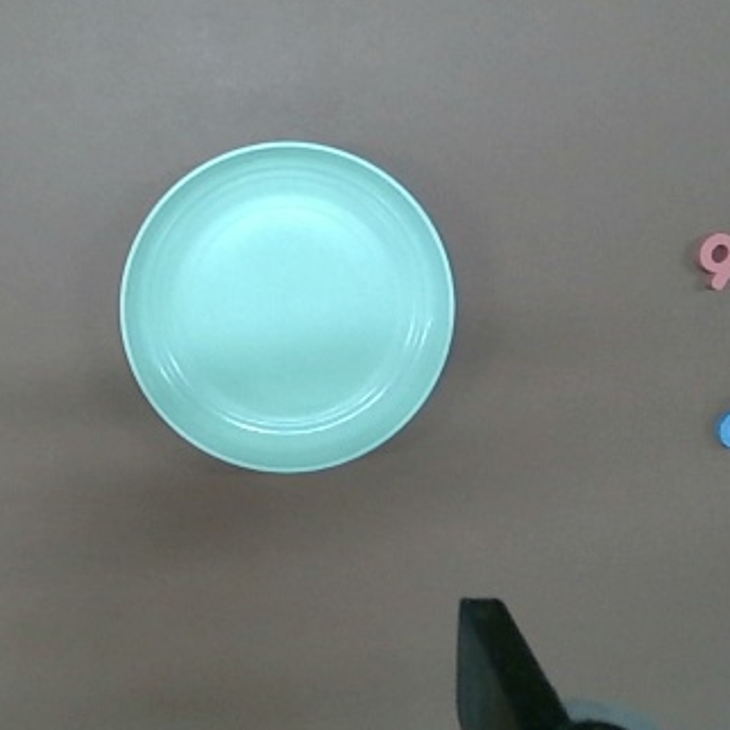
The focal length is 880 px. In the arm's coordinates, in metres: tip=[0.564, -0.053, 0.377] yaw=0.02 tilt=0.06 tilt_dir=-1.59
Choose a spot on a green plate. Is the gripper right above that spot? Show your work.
Green plate: pixel (286, 309)
Spot straight below the gripper: (241, 298)
Error right in the image ≈ 0.028 m
Error up in the image ≈ -0.008 m
Image right, in the arm's axes = (cos(yaw), sin(yaw)) = (cos(0.02), sin(0.02)) = (1.000, 0.020)
Image up, in the arm's axes = (-sin(yaw), cos(yaw)) = (-0.020, 1.000)
Move = error right · image right + error up · image up = 0.028 · (1.000, 0.020) + (-0.008) · (-0.020, 1.000) = (0.028, -0.007) m
Target = tip + move = (0.564, -0.053) + (0.028, -0.007) = (0.592, -0.060) m
Distance to move = √(0.028² + (-0.007)²) = 0.029 m
Lined up (within 0.02 m)? 0.029 ≥ 0.02, so no
